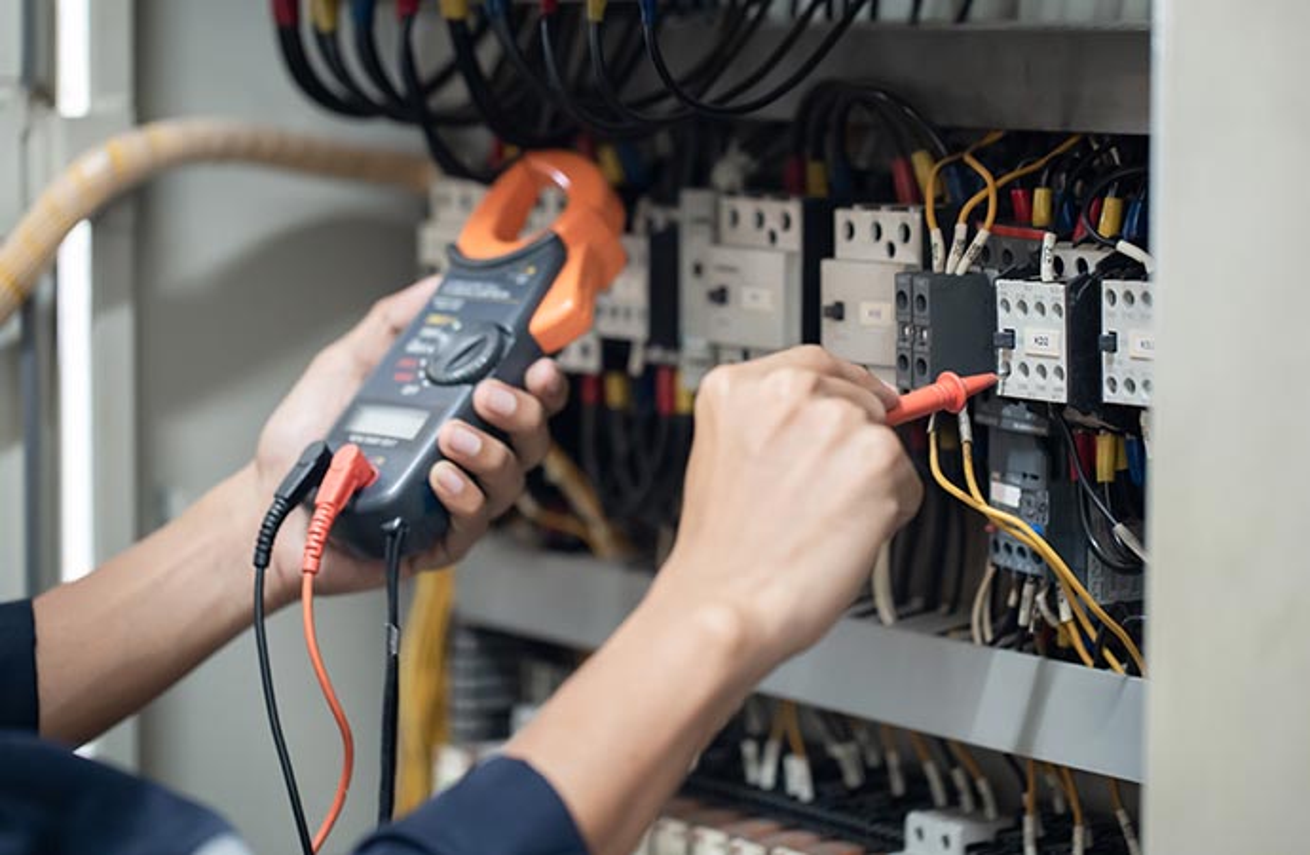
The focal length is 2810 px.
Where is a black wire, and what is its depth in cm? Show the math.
Location: (390, 679)
Edges: (382, 823), (397, 519)
Span in the image = sqrt((397 - 382)^2 + (823 - 519)^2) = 304 px
True span ≈ 15.5 cm
Distance from the camera = focal length * true span / span in the image = 2810 * 15.5 / 304 = 143.3 cm
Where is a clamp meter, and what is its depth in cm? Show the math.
Location: (479, 337)
Edges: (342, 538), (593, 166)
Span in the image = sqrt((593 - 342)^2 + (538 - 166)^2) = 449 px
True span ≈ 24.1 cm
Distance from the camera = focal length * true span / span in the image = 2810 * 24.1 / 449 = 150.8 cm
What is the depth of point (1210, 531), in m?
1.228
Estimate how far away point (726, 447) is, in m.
1.238
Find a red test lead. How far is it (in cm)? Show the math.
Location: (938, 396)
Edges: (887, 417), (995, 375)
Span in the image = sqrt((995 - 887)^2 + (417 - 375)^2) = 116 px
True span ≈ 5.5 cm
Distance from the camera = focal length * true span / span in the image = 2810 * 5.5 / 116 = 133.2 cm
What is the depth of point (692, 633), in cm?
118.1
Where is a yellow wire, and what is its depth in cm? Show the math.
Location: (1037, 548)
Edges: (929, 447), (1145, 664)
Span in the image = sqrt((1145 - 929)^2 + (664 - 447)^2) = 306 px
True span ≈ 15.4 cm
Distance from the camera = focal length * true span / span in the image = 2810 * 15.4 / 306 = 141.4 cm
